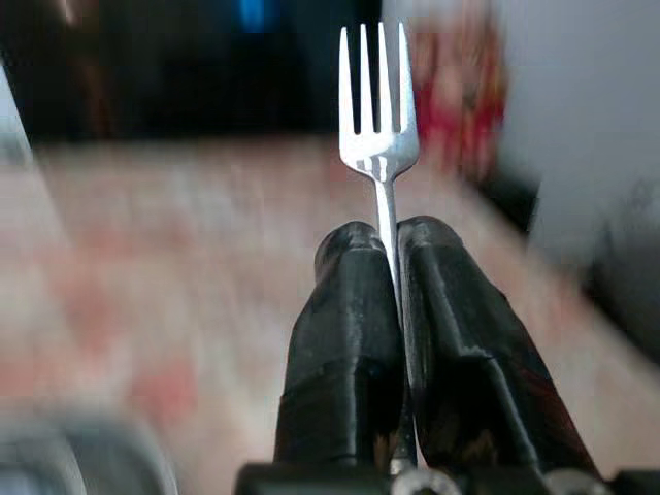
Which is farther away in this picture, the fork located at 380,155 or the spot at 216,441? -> The spot at 216,441.
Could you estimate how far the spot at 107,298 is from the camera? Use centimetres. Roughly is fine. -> 37 centimeters.
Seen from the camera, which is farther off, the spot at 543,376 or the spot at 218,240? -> The spot at 218,240.
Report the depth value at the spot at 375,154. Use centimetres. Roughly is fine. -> 11 centimeters.
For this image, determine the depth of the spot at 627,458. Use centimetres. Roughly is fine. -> 23 centimeters.
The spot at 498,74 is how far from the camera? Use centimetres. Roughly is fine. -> 113 centimeters.
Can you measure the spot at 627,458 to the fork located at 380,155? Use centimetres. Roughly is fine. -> 25 centimeters.
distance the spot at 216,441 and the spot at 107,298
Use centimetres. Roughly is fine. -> 20 centimeters.
